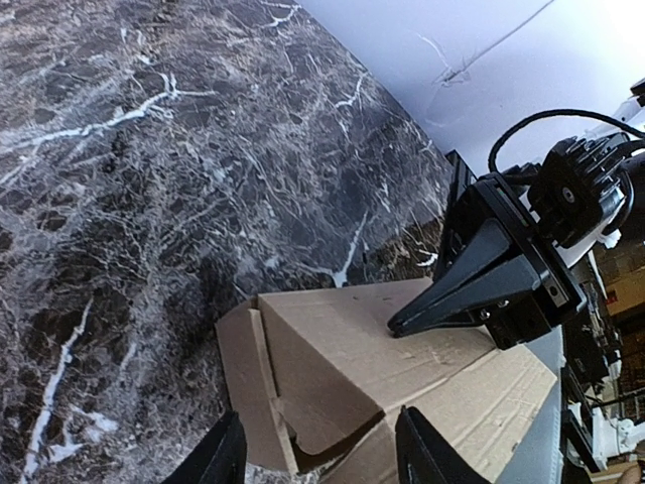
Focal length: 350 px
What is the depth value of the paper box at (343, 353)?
146 millimeters
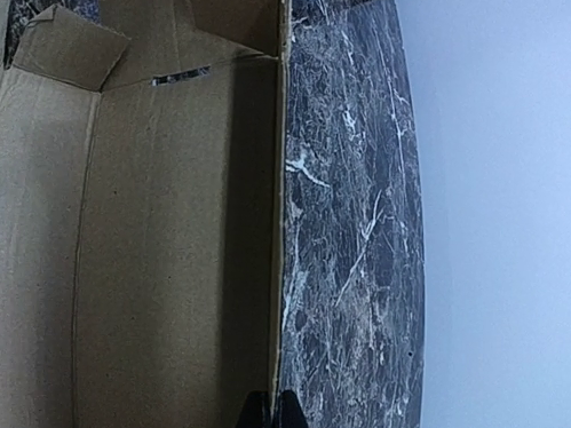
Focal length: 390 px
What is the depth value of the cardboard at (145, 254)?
147 millimeters
